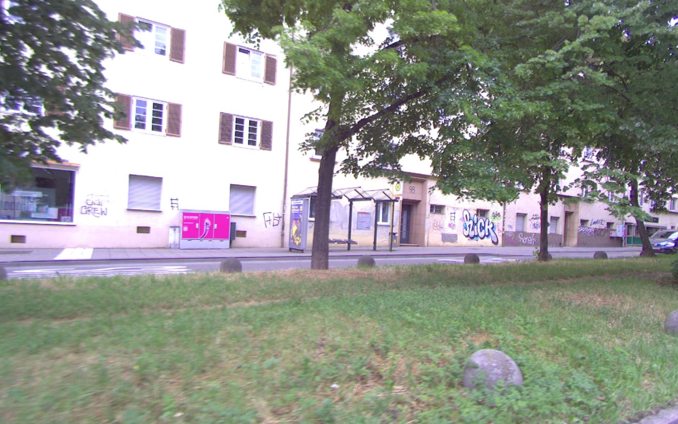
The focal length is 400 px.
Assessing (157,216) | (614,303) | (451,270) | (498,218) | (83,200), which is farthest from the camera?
(498,218)

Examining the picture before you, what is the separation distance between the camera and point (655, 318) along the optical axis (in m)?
5.32

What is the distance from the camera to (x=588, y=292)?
7027 mm

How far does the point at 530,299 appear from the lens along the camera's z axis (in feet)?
19.2

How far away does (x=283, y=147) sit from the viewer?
19.3 metres

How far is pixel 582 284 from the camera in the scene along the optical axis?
767 cm

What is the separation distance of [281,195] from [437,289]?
13938 millimetres

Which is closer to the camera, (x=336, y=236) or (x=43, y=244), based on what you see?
(x=43, y=244)

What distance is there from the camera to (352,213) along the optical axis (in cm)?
2137

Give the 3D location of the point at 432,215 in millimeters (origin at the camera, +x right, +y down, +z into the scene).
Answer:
(5653, 212, 24297)

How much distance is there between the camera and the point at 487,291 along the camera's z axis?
6.22m

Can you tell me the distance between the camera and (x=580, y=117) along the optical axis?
23.0 ft

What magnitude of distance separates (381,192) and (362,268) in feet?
47.4

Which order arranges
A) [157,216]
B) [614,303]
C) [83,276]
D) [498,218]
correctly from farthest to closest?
[498,218] → [157,216] → [614,303] → [83,276]

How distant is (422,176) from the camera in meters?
23.8

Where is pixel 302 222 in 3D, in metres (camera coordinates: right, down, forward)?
(-1.49, 0.41, 16.43)

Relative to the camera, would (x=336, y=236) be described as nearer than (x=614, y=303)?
No

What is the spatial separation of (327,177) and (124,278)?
4609mm

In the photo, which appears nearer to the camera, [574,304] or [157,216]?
[574,304]

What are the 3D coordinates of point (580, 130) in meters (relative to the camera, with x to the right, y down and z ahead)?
(4.16, -1.35, 6.95)

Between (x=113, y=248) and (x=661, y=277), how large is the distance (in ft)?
52.7

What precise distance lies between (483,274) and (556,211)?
25.8 m

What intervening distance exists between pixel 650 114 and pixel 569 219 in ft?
88.8
